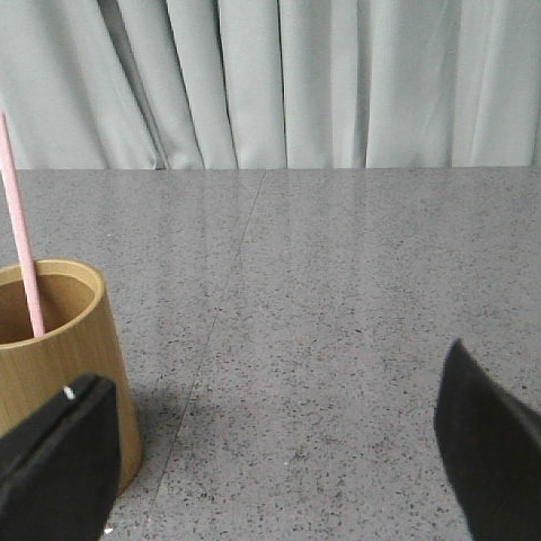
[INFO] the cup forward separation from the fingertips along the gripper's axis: 131 mm
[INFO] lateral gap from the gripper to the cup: left 122 mm
